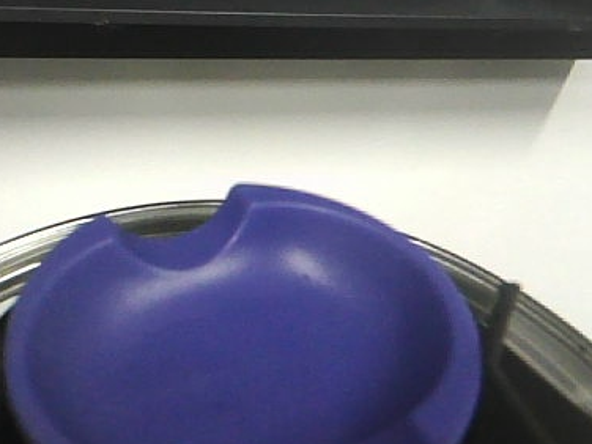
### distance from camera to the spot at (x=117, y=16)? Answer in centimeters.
about 33.3 centimeters

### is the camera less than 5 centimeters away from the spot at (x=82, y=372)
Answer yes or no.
no

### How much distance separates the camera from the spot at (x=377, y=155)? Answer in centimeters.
about 48.6 centimeters

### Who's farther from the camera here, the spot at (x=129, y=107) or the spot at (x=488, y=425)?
the spot at (x=129, y=107)

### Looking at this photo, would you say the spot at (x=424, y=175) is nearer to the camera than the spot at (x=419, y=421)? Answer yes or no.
no

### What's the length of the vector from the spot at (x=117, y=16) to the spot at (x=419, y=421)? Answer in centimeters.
about 28.3 centimeters

